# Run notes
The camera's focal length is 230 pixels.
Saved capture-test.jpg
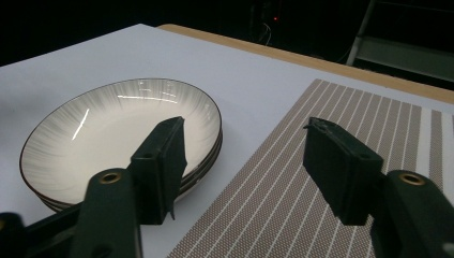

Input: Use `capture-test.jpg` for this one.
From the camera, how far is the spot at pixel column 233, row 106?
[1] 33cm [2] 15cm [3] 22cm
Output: 1
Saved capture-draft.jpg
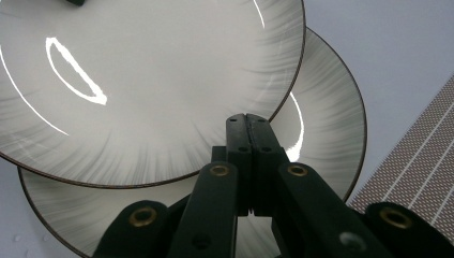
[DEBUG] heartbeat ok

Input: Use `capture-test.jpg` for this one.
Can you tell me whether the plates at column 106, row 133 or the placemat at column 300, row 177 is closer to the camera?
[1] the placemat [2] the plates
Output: 1
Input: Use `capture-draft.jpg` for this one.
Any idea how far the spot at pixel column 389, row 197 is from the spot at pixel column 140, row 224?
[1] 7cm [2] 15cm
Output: 2
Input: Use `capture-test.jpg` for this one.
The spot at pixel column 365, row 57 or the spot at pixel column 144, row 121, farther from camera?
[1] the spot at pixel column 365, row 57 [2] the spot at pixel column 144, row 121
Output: 1
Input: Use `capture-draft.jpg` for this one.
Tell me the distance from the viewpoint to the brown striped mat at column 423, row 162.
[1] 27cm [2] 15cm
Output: 2
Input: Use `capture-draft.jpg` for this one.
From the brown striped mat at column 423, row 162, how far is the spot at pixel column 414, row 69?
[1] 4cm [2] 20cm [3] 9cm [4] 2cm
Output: 3
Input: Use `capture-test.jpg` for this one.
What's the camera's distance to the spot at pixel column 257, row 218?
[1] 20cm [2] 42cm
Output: 1
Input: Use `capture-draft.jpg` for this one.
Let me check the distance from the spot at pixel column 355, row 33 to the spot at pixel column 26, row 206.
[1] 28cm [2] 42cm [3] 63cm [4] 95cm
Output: 1
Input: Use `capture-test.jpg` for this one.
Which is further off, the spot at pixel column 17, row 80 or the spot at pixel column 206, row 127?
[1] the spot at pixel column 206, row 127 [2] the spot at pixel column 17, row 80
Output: 2
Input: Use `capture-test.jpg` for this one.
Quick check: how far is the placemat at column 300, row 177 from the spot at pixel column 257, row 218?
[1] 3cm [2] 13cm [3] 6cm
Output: 3
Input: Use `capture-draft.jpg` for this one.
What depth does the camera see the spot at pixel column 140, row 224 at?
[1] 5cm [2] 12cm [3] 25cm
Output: 1
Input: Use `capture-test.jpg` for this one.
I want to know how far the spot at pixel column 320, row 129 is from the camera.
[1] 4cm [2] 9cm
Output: 2
